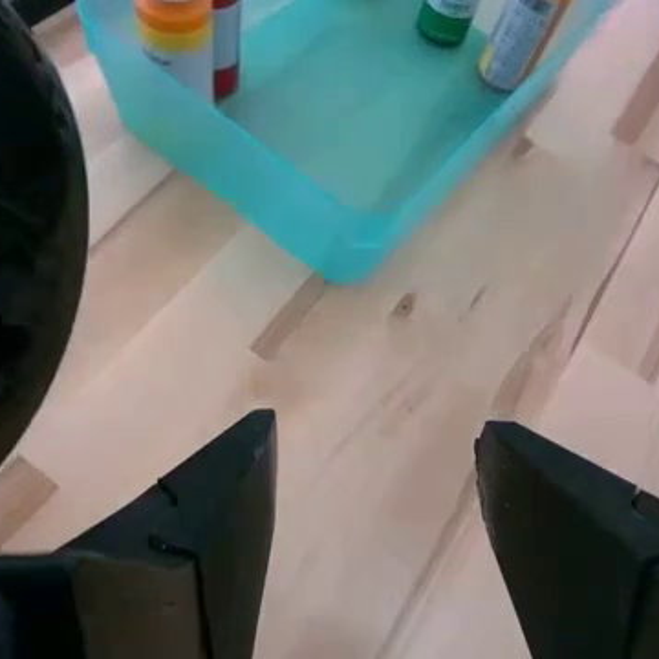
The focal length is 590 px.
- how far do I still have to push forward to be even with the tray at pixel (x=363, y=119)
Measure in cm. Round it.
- About 28 centimeters
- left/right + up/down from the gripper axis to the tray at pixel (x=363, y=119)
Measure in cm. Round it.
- 1 centimeter to the right and 6 centimeters up
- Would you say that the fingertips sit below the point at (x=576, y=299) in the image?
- Yes
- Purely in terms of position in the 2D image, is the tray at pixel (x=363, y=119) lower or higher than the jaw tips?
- Higher
